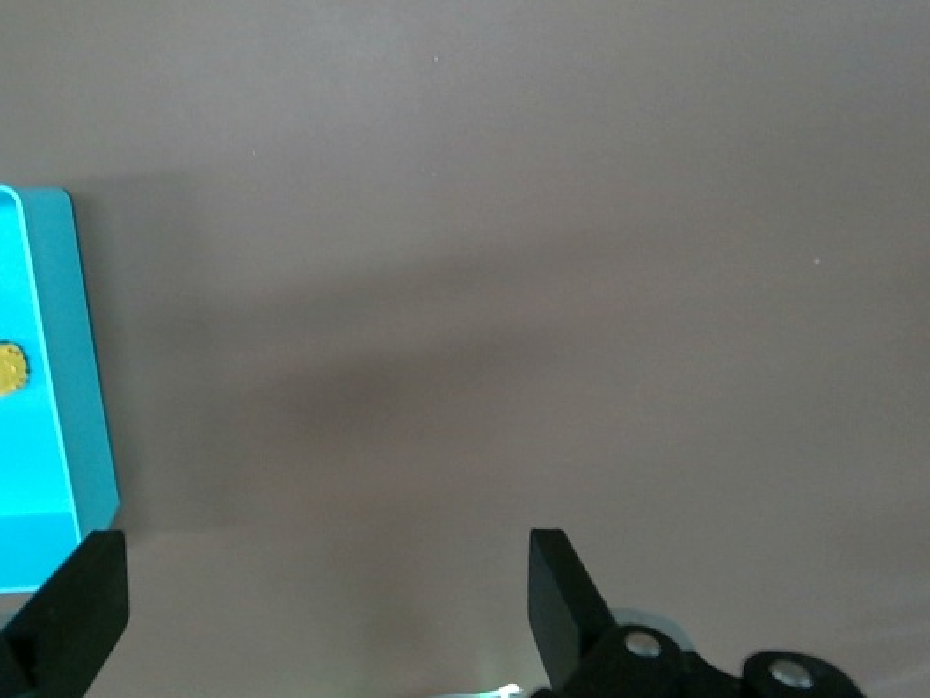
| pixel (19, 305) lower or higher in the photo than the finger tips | Higher. |
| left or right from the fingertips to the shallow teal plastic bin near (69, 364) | Left. |
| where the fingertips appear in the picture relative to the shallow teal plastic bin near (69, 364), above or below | Below. |
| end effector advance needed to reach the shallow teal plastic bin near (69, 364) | 32.0 centimetres. |
